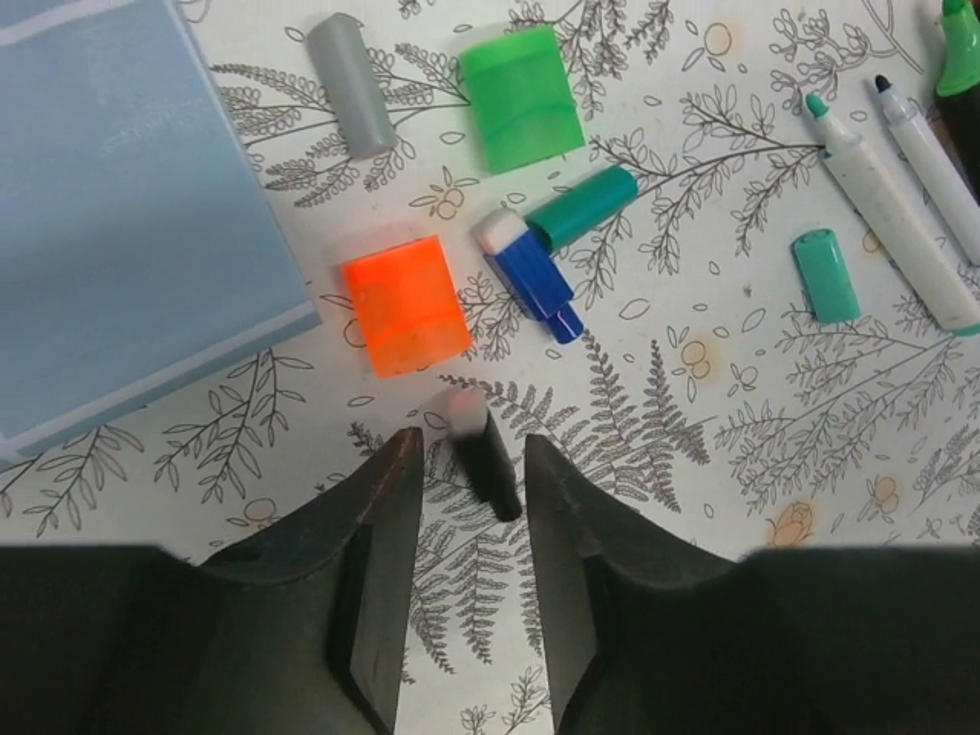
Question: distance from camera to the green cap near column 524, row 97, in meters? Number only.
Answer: 0.149

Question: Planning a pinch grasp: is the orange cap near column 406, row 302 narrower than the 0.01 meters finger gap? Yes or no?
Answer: no

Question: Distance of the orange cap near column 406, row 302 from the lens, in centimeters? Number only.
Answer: 15.1

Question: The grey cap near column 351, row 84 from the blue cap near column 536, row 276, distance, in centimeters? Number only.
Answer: 6.5

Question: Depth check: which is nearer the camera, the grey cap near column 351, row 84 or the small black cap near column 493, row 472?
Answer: grey cap

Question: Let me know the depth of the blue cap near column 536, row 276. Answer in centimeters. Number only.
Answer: 16.1

